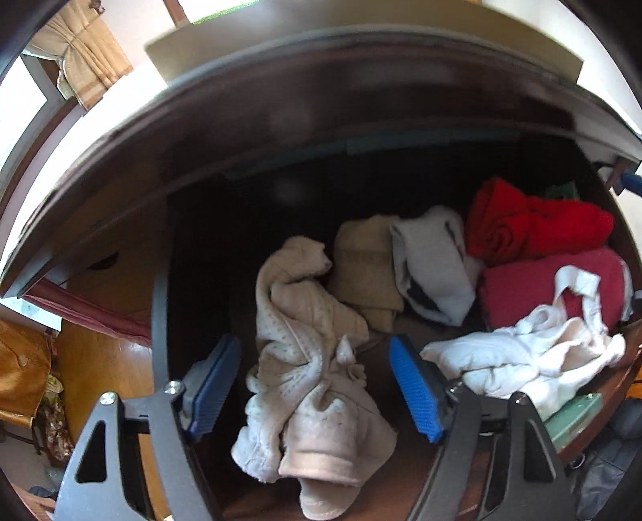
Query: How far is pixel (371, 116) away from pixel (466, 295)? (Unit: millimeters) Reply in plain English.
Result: The estimated distance from pixel (466, 295) to pixel (371, 116) is 125 millimeters.
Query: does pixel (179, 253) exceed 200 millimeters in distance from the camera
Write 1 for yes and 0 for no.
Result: 0
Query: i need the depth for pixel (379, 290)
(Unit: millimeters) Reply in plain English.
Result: From where the picture was taken, pixel (379, 290) is about 155 millimeters away.
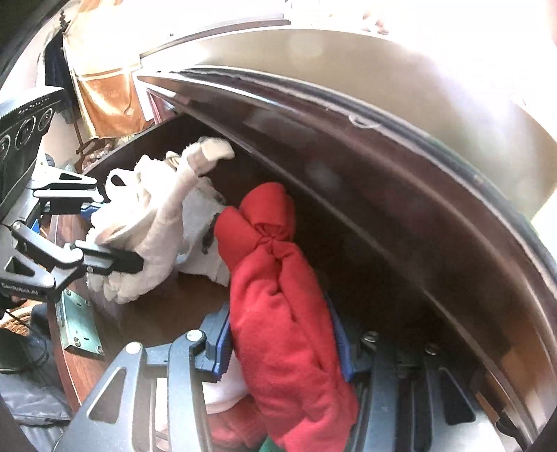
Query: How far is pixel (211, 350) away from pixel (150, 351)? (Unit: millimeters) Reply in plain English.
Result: The estimated distance from pixel (150, 351) to pixel (211, 350) is 29 millimeters.
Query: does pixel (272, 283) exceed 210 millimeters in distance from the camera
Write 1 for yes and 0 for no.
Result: 0
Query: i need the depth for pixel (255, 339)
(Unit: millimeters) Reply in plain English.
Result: From where the picture was taken, pixel (255, 339) is about 84 millimeters away.
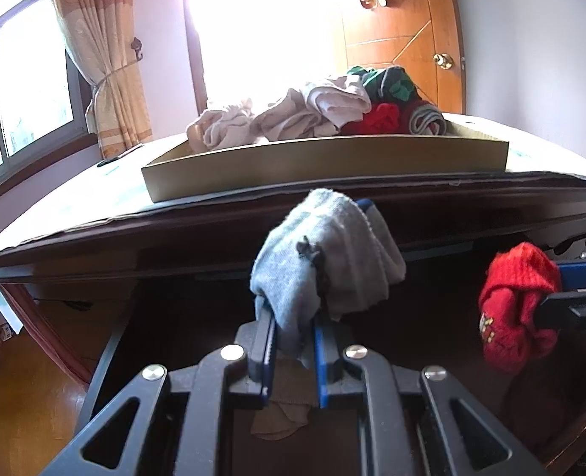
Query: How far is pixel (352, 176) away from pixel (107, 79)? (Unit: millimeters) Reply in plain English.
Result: The estimated distance from pixel (107, 79) to pixel (352, 176) is 1182 millimeters.
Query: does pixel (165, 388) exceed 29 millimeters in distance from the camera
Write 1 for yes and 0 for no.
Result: 1
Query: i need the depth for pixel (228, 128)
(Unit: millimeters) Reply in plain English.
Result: From where the picture was taken, pixel (228, 128) is about 247 millimeters away.
